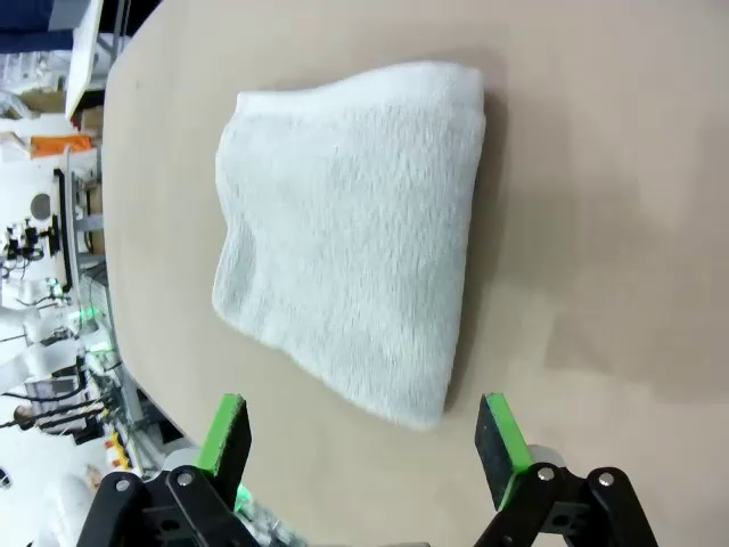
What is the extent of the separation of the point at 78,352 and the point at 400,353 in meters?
1.724

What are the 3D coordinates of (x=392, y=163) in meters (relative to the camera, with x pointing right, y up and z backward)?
(0.011, 0.049, -0.165)

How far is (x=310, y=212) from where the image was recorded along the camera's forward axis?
0.209m

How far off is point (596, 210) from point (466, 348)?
3.53 inches

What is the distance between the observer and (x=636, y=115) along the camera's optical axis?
0.124 meters

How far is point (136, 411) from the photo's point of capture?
154.9 centimetres

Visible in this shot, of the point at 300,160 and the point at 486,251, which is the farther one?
the point at 300,160

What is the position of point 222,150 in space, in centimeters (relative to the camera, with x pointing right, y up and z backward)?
(-9.6, 8.8, -25.6)

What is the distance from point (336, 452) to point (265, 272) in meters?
0.137

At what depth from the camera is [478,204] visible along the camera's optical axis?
7.02 inches

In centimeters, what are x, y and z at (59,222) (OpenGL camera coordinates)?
(-120.7, 23.6, -130.0)

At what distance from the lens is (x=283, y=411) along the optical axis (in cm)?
32.1

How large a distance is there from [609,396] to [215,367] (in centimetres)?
36.0

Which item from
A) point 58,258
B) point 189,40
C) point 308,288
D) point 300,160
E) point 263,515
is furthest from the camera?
point 58,258

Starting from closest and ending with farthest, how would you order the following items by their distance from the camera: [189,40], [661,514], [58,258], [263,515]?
[661,514]
[189,40]
[263,515]
[58,258]

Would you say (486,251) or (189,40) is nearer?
(486,251)

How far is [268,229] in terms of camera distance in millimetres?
247

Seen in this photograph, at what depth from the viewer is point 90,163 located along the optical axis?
3494 mm

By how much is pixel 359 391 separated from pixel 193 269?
26.8 cm

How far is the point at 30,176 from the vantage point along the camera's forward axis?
2.954 m

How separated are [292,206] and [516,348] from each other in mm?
135

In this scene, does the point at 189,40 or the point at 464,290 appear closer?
the point at 464,290

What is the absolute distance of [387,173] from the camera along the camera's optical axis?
0.168 meters
